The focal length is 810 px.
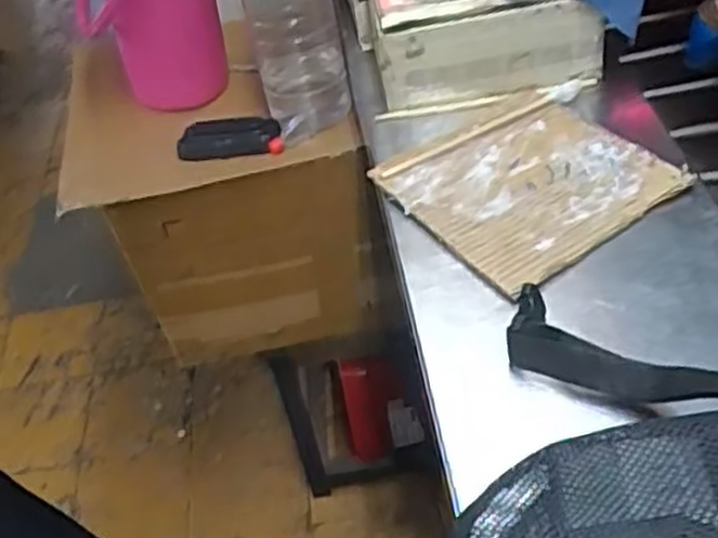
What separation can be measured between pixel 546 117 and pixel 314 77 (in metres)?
0.285

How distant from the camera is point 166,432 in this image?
1.516m

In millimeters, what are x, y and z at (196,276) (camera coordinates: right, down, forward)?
(-189, 9, 941)

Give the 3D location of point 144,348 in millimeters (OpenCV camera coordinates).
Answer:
(-428, 157, 1619)

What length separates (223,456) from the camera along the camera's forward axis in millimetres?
1477

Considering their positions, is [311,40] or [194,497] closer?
[311,40]

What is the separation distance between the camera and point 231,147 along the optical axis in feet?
2.851

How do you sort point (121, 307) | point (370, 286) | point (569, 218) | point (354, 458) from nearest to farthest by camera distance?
point (569, 218)
point (370, 286)
point (354, 458)
point (121, 307)

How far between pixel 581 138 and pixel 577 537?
38.6 cm

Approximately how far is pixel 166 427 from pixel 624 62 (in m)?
1.067

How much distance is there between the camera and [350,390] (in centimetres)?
121.4

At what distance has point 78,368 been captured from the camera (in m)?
1.650

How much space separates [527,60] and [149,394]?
3.625ft

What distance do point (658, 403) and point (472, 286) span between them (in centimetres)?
16.0

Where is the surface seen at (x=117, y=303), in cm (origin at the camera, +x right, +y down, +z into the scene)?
(-53.1, 7.6, 178.3)

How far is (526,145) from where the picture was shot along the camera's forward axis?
2.184 feet

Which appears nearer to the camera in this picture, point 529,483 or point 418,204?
point 529,483

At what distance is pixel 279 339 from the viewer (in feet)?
3.446

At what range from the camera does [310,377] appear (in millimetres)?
1426

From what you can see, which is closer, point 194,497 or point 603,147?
point 603,147

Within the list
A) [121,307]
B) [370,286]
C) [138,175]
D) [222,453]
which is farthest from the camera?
[121,307]

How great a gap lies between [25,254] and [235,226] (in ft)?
4.011

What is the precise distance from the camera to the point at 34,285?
1884 mm
